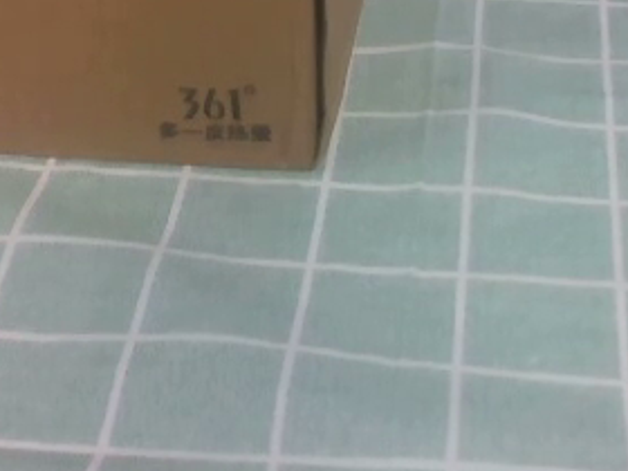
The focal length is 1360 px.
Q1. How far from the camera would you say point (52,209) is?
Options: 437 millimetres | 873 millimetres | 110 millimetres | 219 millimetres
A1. 437 millimetres

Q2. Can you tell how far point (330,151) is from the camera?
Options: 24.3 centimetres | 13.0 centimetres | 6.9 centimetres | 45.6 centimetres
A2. 45.6 centimetres

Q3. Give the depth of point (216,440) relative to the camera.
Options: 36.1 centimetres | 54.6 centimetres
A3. 36.1 centimetres

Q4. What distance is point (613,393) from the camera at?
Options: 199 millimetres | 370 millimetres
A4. 370 millimetres

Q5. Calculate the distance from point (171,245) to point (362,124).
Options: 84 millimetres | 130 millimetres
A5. 84 millimetres

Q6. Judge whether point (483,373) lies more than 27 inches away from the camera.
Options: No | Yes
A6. No

